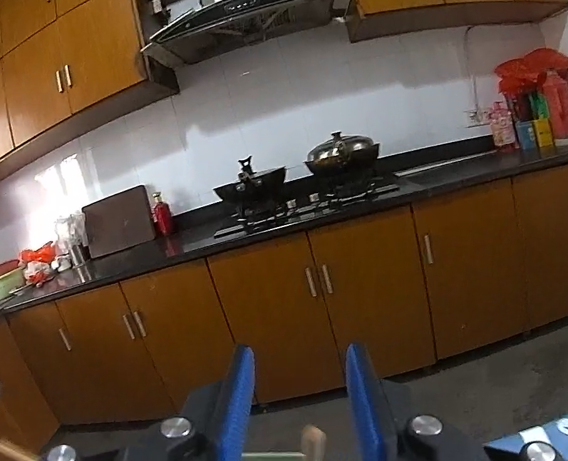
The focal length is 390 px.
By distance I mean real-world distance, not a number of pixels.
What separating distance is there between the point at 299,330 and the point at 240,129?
994 millimetres

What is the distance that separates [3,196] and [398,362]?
7.972ft

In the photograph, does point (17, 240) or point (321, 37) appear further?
point (17, 240)

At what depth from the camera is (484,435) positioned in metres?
0.99

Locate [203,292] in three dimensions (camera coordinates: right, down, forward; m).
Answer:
(-0.296, 0.223, 1.375)

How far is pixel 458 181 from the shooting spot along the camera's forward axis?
1246 millimetres

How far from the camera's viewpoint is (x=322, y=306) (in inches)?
53.65

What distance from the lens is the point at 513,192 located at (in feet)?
4.05

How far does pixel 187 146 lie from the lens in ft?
6.05

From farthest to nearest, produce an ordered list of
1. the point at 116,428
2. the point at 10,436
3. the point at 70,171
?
the point at 70,171
the point at 116,428
the point at 10,436

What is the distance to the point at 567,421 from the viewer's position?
314 millimetres

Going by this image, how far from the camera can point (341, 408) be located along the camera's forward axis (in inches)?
54.64

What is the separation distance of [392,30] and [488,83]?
1.863 ft

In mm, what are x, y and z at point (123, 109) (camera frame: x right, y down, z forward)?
(-786, -603, 1706)

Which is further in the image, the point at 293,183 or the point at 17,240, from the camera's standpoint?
the point at 17,240

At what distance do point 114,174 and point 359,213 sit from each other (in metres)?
1.32

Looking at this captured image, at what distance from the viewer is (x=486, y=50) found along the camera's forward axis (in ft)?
5.37
